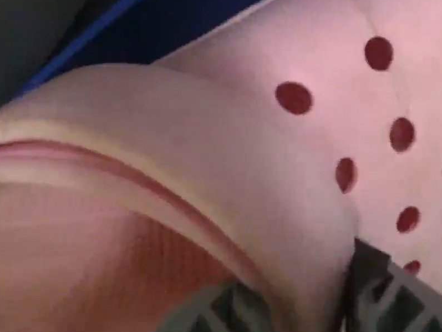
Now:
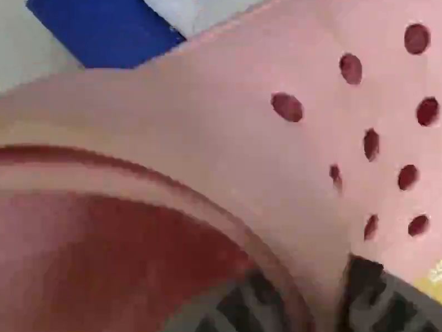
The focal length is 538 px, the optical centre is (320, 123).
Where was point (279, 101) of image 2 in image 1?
moved
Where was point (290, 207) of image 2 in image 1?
moved
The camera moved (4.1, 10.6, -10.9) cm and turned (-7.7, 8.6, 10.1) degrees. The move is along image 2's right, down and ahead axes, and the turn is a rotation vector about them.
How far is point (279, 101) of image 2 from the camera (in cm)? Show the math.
Match in image 1: it moved, so can't triangulate
Depth by eye ~ 13.8 cm
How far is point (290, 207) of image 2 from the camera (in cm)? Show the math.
Match in image 1: it moved, so can't triangulate
Depth by eye ~ 11.4 cm
